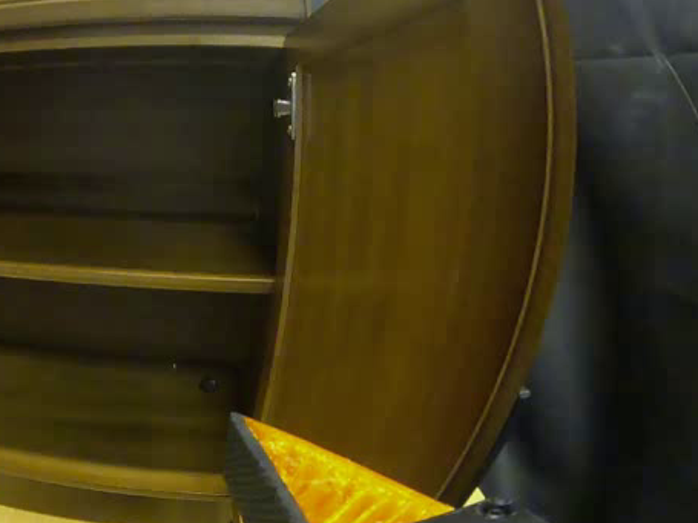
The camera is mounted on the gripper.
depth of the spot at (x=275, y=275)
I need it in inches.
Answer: 15.1
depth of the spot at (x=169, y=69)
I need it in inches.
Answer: 23.2
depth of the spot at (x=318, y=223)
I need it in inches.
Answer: 12.2
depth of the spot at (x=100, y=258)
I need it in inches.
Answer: 15.2
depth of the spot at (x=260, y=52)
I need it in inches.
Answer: 15.0
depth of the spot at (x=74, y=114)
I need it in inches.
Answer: 22.3
